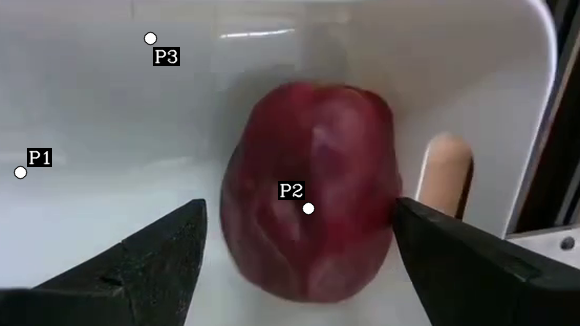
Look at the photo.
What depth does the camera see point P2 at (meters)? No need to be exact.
approx. 0.11 m
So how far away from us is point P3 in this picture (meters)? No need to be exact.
approx. 0.12 m
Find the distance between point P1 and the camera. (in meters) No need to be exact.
approx. 0.13 m
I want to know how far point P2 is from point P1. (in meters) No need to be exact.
approx. 0.12 m
